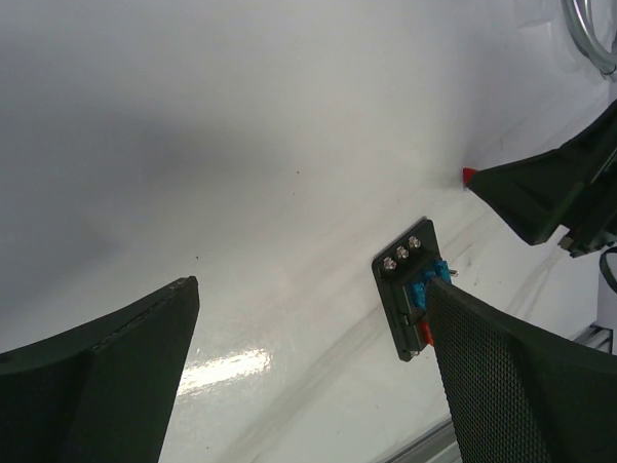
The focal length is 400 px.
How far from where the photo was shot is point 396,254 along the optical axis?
275 millimetres

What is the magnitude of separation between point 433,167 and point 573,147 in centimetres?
9.1

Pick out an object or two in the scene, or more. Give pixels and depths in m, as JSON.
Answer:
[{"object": "fuse box", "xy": [401, 285], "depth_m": 0.260}]

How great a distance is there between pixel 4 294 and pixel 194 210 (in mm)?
77

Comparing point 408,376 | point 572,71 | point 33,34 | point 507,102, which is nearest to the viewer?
point 33,34

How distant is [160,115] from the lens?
17.3cm

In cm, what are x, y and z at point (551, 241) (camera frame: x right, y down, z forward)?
(29.3, 1.2, 47.7)

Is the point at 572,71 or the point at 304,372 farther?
the point at 572,71

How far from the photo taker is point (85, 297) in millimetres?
158

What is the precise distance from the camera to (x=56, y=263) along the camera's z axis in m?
0.151

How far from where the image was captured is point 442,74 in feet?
1.014

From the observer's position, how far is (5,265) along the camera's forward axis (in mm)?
141

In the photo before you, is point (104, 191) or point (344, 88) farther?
point (344, 88)

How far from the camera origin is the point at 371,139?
0.260 m

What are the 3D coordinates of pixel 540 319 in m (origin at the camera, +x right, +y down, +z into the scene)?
(0.276, 0.105, 0.471)

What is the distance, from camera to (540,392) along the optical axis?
2.64 inches

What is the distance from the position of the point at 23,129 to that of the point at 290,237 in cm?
12.8
